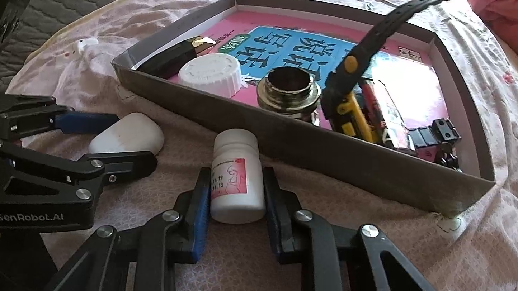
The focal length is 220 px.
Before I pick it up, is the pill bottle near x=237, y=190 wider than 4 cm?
Nope.
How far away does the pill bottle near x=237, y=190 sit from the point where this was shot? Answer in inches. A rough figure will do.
Approx. 4 in.
